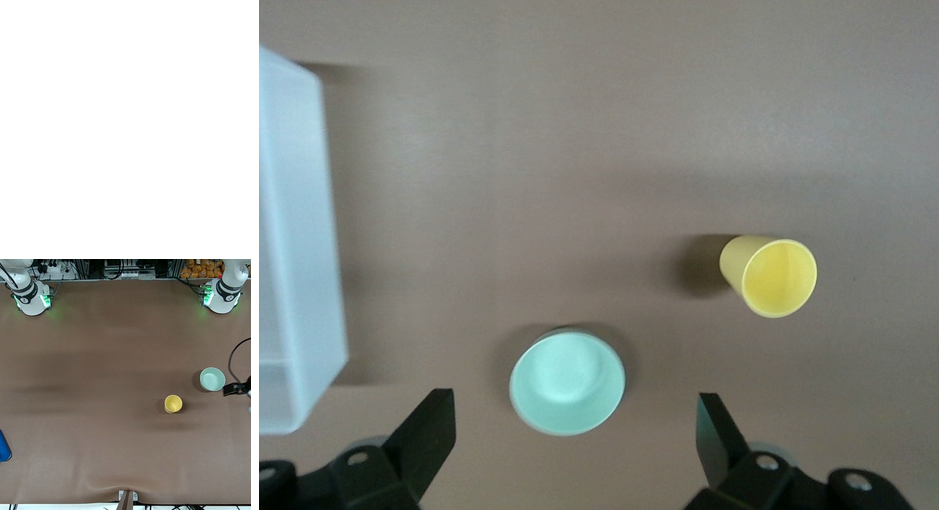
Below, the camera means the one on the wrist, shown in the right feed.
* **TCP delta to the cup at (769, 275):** 0.19 m to the right; 0.02 m up; 0.28 m forward
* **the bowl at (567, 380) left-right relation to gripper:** Left
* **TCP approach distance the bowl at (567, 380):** 0.30 m
